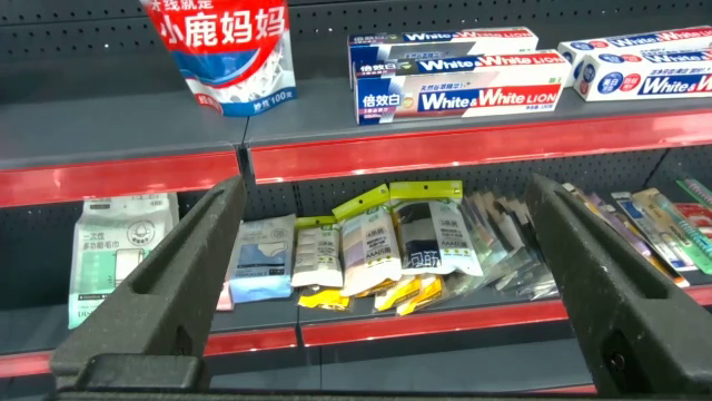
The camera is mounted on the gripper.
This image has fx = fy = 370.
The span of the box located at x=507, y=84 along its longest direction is 22 cm.
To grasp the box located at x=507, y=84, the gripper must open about 6 cm.
